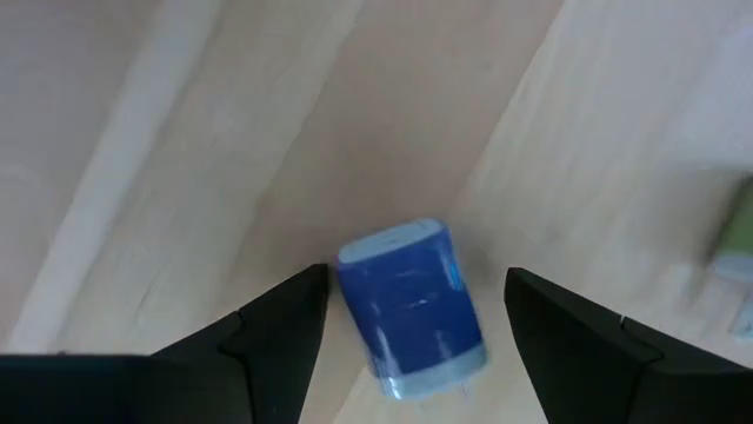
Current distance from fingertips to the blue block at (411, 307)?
28mm
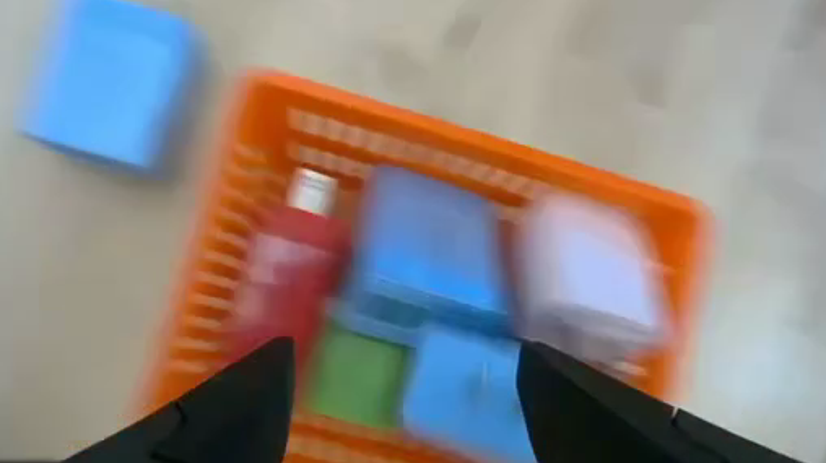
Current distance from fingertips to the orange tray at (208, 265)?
76mm
